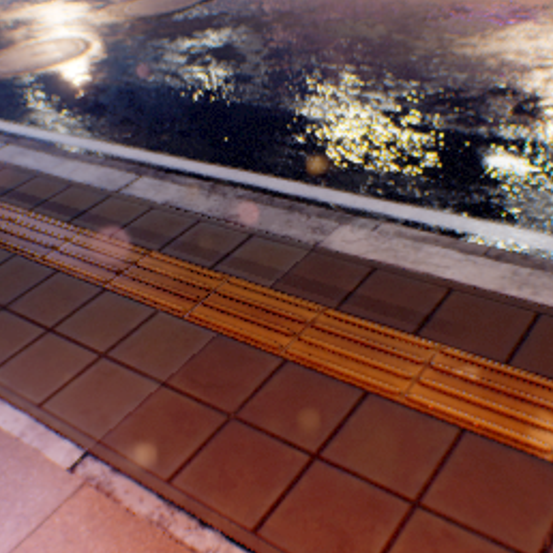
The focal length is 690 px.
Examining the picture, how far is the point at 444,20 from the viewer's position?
659 centimetres

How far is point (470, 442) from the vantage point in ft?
7.07

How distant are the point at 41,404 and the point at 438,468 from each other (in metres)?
1.44

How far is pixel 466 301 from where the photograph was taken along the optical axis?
2736 mm

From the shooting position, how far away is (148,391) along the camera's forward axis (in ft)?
8.25

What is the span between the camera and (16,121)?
5850 millimetres

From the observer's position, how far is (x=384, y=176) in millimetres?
4141

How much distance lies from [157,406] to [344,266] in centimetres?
106

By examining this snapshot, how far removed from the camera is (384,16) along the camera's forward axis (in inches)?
275

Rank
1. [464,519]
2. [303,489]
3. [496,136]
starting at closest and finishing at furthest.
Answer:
[464,519]
[303,489]
[496,136]

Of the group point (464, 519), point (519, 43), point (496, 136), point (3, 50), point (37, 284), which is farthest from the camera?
point (3, 50)

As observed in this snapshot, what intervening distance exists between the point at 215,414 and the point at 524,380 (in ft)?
3.45

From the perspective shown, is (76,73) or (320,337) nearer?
(320,337)

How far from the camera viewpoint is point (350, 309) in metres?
2.78

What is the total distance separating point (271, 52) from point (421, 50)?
140cm

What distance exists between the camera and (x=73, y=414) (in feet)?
8.06

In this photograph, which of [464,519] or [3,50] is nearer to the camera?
[464,519]

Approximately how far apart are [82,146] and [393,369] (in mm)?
3561

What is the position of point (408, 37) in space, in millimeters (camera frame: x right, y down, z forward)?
(1173, -2155, 6303)

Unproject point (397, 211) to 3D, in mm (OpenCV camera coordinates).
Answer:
(652, -356, 3793)

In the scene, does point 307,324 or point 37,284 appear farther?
point 37,284

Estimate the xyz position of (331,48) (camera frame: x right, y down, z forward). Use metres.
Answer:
(0.48, -2.09, 6.35)

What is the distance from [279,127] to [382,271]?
7.55 ft
